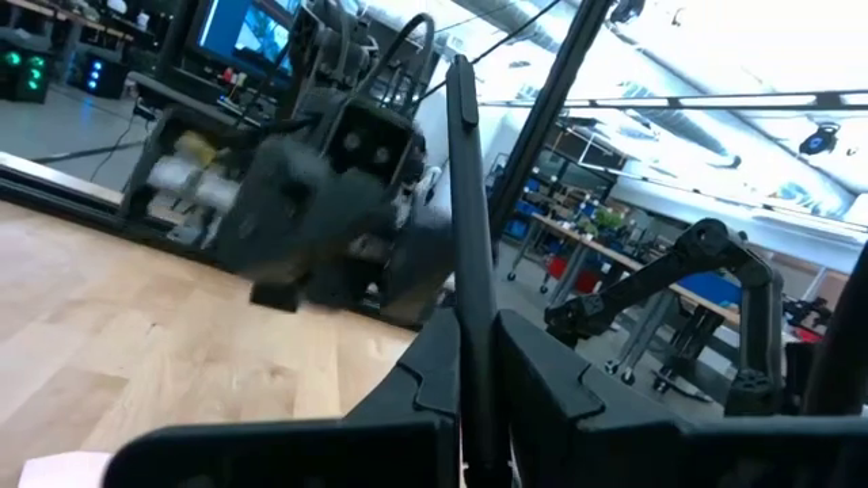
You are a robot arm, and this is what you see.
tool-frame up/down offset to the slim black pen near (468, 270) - up by 1.6 centimetres
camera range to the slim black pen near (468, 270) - 10.2 centimetres
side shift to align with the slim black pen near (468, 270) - left by 0.3 centimetres
